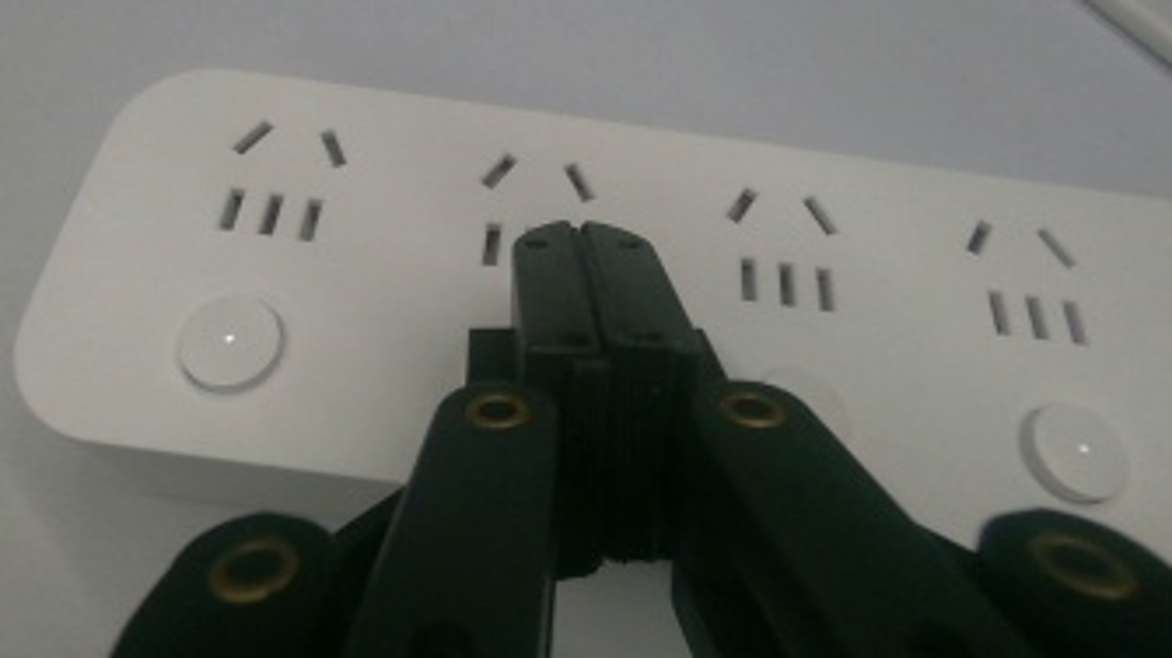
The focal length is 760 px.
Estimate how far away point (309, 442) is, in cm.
10.5
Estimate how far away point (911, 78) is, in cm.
19.5
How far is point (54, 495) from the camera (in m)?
0.129
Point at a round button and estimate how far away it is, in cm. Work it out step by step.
Pixel: (232, 330)
Endpoints: (180, 344), (281, 344)
Size in the image = 281 - 180 = 101 px
Actual size ~ 1.4 cm
Depth = focal length * actual size / size in the image = 760 * 1.4 / 101 = 10.5 cm
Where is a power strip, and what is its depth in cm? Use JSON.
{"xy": [991, 316], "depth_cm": 12.5}
